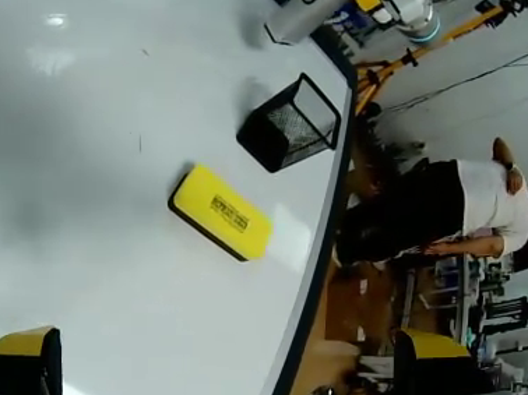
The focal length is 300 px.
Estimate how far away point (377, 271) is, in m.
1.608
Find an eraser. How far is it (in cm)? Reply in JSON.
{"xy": [221, 211], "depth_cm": 28.9}
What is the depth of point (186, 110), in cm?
32.7
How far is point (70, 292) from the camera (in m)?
0.209
